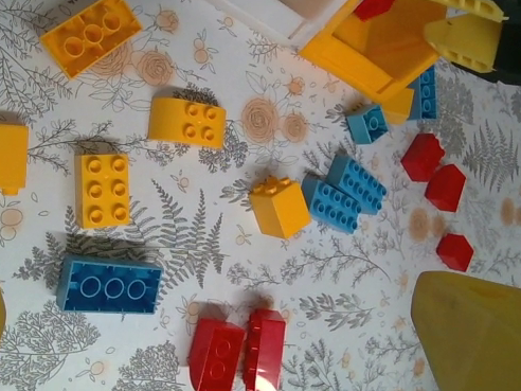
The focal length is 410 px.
<question>In the image, should the blue brick at pixel (x=95, y=284) move up or down to reach the yellow brick at pixel (x=103, y=198)?
(A) down
(B) up</question>
<answer>(B)</answer>
<question>In the picture, does the yellow brick at pixel (x=103, y=198) sit to the left or to the right of the jaws of the gripper?
(A) right
(B) left</question>
<answer>(B)</answer>
<question>Is the blue brick at pixel (x=95, y=284) offset to the left relative to the end effector?
(A) No
(B) Yes</question>
<answer>(B)</answer>
<question>Would the gripper fingertips overshoot the yellow brick at pixel (x=103, y=198) given a forward move of 300 millimetres?
(A) No
(B) Yes</question>
<answer>(B)</answer>
